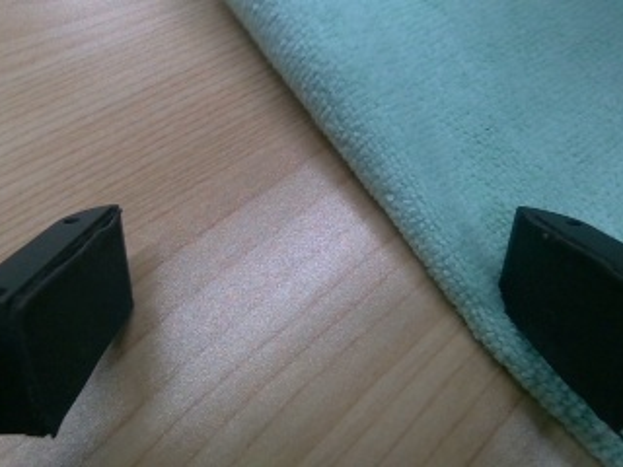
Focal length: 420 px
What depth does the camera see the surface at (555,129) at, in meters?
0.117
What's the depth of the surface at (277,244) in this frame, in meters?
0.105
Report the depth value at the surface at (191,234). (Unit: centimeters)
10.4
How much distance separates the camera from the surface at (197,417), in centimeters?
8.7
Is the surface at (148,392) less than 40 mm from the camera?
Nope.
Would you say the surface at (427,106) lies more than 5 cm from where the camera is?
Yep.
